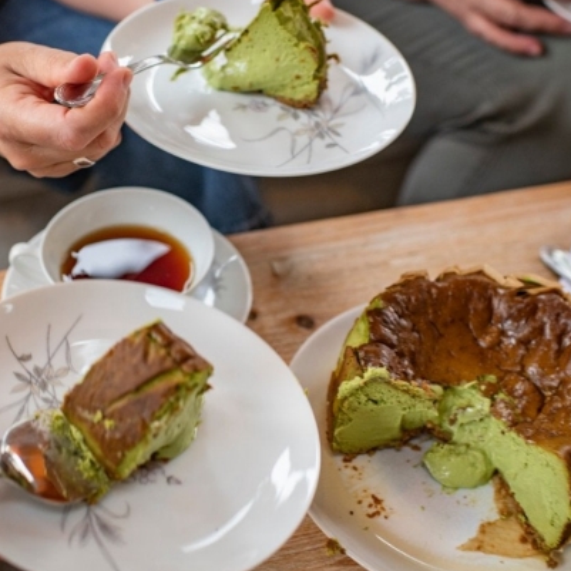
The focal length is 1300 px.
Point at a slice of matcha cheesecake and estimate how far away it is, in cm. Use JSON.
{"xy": [140, 400], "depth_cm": 61.2}
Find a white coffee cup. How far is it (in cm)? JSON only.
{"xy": [113, 217], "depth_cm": 78.1}
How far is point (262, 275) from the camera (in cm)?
80.2
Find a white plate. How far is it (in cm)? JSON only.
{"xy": [264, 120], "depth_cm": 79.0}
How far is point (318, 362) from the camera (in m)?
0.725
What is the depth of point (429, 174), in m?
1.078
